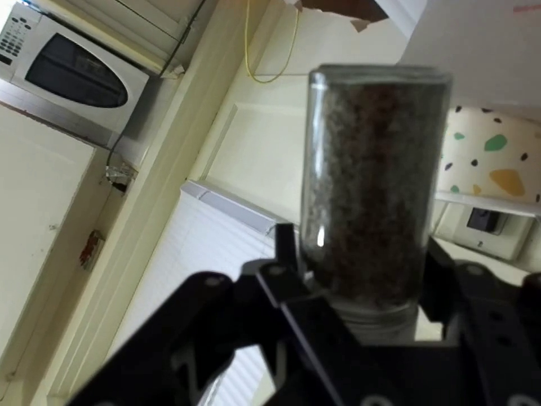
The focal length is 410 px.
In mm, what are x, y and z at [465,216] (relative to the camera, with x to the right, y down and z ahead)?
(227, 15, 481)

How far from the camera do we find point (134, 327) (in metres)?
1.31

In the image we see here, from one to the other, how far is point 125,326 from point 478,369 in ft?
4.72

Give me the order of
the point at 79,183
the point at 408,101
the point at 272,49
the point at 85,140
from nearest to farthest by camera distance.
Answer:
the point at 408,101
the point at 272,49
the point at 79,183
the point at 85,140

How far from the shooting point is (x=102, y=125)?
4.952ft

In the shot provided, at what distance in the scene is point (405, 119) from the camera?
0.371 ft

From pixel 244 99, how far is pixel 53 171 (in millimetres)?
669

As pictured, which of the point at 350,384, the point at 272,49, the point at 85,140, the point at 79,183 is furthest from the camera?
the point at 85,140

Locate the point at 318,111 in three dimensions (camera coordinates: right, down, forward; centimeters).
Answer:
(1.4, -2.7, 12.1)

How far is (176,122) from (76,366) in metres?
0.89

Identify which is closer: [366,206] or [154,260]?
[366,206]

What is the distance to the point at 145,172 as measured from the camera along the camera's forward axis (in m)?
1.37

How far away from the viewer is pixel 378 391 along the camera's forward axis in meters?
0.07

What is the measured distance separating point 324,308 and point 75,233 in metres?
1.55

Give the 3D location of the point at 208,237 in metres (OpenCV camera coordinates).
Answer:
(-0.168, 0.092, 1.116)

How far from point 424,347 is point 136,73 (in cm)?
158.2

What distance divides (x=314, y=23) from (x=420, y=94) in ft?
3.67

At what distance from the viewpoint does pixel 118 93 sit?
4.923ft

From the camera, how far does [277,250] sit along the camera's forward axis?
143mm

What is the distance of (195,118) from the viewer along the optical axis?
1372 mm

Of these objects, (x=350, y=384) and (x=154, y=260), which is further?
(x=154, y=260)

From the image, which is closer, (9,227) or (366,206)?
(366,206)

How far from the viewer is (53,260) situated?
1443 millimetres
